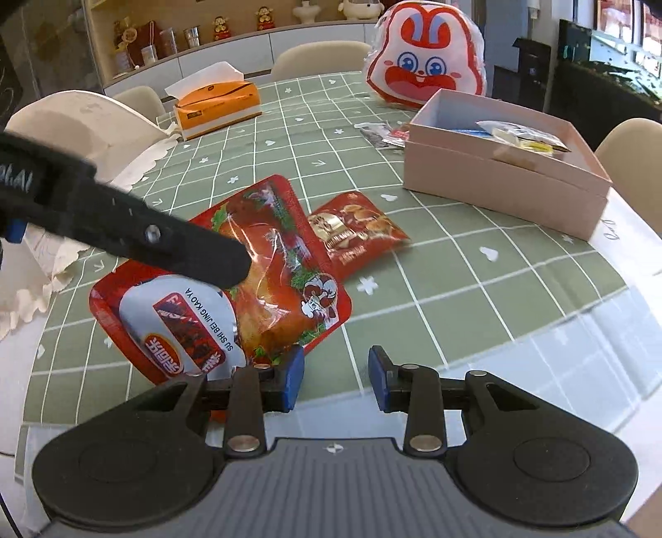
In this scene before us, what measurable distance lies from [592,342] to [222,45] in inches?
59.42

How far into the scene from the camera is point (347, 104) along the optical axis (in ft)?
1.67

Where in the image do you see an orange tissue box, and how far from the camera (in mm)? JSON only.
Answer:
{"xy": [217, 108], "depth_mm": 460}

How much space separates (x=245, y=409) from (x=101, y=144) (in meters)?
0.64

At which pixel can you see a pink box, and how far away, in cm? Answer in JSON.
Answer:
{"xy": [504, 182], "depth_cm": 23.2}

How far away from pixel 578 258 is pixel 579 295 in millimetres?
44

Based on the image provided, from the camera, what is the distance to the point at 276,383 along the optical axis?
93mm

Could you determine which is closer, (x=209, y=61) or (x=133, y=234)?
(x=133, y=234)

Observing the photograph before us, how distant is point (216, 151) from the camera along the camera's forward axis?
1.337 ft

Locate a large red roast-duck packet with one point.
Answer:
(265, 293)

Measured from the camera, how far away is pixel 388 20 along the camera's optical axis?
385 mm

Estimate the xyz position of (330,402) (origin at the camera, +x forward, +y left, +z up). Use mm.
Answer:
(154, 2, -64)

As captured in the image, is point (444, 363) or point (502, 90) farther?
point (502, 90)

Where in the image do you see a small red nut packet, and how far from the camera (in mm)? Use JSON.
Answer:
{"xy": [357, 230], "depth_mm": 222}

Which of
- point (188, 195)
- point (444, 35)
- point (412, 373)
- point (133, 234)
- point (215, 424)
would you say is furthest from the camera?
point (444, 35)

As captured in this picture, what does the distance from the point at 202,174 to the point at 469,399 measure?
38.6 cm

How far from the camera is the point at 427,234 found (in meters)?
0.23

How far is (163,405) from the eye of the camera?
7.0 cm

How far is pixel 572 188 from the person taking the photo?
0.655 feet

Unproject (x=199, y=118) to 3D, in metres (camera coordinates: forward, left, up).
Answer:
(0.455, 0.237, 0.284)

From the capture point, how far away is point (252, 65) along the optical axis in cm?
109.4

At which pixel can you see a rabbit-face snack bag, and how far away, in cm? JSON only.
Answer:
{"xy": [426, 70], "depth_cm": 40.7}
